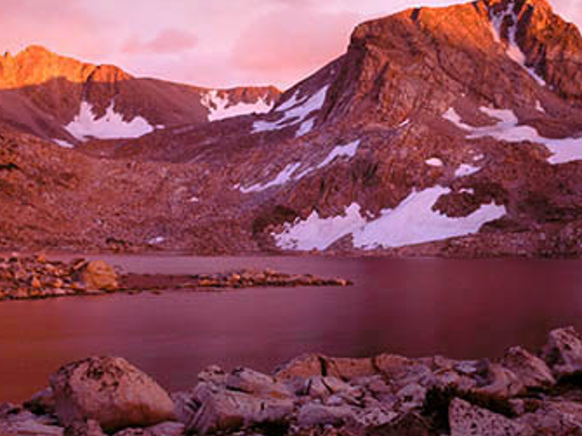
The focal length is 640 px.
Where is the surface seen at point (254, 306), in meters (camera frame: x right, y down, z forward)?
(-2.54, 6.38, 46.10)

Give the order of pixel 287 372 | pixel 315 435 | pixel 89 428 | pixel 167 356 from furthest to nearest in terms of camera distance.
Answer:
pixel 167 356, pixel 287 372, pixel 89 428, pixel 315 435

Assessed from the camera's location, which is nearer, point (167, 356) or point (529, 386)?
point (529, 386)

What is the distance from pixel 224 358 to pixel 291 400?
1211cm

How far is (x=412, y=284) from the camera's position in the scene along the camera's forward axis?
199 feet

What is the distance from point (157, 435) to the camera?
1331 centimetres

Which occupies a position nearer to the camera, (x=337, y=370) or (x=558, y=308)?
(x=337, y=370)

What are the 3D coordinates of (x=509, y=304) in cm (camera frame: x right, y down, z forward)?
(1546, 615, 4391)

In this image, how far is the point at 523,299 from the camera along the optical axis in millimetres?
46531

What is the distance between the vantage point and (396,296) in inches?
2000

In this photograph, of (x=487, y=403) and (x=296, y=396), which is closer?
(x=487, y=403)

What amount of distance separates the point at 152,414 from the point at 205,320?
24.8 m

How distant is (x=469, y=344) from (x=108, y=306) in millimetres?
26361

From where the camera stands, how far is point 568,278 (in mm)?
62027

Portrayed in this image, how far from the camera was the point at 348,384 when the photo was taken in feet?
60.3

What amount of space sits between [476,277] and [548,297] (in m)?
20.2

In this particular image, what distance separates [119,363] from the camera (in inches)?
585

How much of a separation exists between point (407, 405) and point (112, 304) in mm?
35886

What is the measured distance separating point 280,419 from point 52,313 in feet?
103

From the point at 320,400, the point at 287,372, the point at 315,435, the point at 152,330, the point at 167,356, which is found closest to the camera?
the point at 315,435

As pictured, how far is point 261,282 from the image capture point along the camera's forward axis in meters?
63.8

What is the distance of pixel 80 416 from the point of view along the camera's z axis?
13.9 m

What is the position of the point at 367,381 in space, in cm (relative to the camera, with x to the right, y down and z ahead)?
(231, 494, 1903)
